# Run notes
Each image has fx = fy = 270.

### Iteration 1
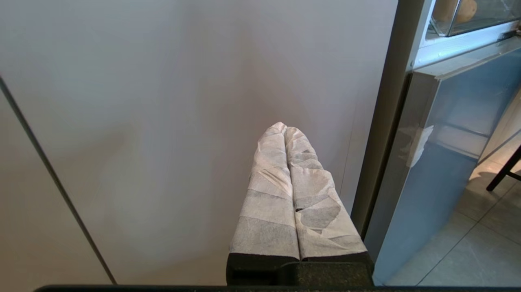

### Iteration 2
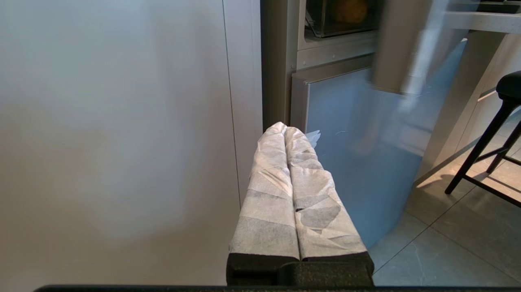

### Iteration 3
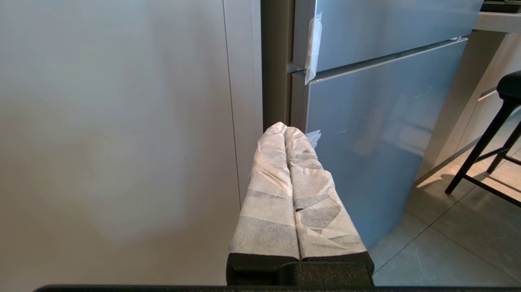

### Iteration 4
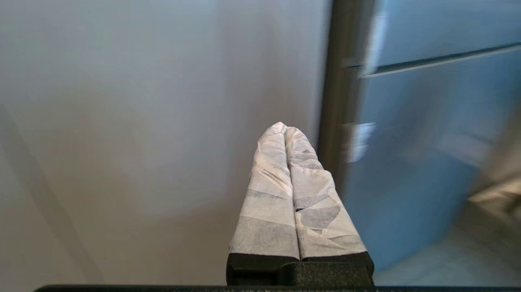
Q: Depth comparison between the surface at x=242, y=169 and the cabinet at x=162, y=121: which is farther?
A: the surface at x=242, y=169
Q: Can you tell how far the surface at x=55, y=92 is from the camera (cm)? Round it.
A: around 37 cm
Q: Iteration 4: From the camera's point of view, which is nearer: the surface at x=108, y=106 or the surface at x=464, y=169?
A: the surface at x=108, y=106
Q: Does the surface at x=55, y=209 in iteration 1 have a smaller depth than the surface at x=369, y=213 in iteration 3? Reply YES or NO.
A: YES
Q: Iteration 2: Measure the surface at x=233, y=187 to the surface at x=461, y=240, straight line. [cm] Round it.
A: around 110 cm
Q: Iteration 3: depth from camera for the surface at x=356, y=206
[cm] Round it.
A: around 80 cm
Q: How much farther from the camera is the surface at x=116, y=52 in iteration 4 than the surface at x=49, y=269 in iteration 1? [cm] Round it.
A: 7 cm
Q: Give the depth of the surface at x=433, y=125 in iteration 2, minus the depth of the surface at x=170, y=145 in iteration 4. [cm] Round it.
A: 40 cm
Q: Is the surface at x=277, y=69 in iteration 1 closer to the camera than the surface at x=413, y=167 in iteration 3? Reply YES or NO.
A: YES
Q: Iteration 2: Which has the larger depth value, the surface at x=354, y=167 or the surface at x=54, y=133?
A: the surface at x=354, y=167
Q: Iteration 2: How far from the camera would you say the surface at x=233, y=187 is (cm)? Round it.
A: around 58 cm
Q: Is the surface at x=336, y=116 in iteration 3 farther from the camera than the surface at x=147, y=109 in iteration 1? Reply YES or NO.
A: YES
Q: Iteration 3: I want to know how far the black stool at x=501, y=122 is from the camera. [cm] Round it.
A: around 111 cm
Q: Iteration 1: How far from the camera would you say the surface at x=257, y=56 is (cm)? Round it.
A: around 33 cm
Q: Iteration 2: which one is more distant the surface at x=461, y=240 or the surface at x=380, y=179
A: the surface at x=461, y=240
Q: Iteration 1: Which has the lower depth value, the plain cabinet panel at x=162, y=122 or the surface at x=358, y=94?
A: the plain cabinet panel at x=162, y=122
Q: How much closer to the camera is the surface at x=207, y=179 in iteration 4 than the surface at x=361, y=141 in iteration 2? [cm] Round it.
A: 9 cm
